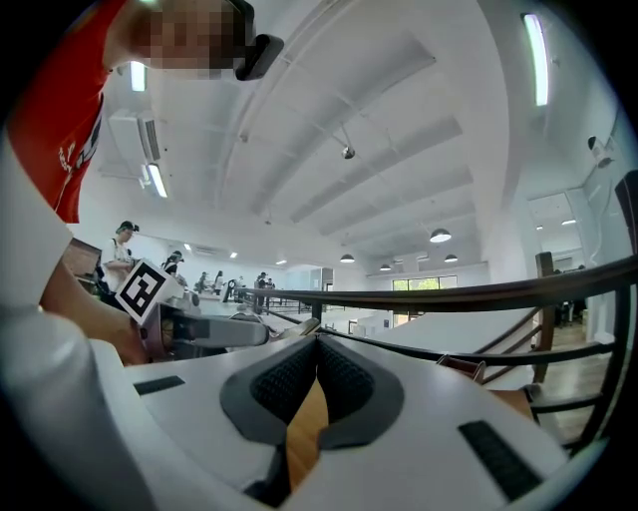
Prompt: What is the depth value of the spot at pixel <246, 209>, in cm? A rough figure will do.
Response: It's 460 centimetres away.

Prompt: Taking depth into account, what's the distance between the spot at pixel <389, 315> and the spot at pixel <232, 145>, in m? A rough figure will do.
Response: It's about 9.84 metres.

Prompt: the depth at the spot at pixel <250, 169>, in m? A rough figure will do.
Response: It's about 3.00 metres away.

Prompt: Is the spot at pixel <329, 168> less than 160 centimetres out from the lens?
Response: no

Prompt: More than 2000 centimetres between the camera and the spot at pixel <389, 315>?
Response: no

